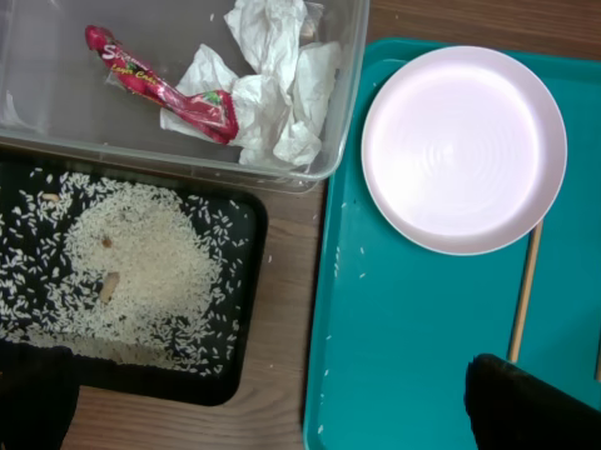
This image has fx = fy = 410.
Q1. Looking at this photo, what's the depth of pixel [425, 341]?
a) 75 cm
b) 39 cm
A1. b

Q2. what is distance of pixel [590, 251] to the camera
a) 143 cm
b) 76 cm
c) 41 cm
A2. c

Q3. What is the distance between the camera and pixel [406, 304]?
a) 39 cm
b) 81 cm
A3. a

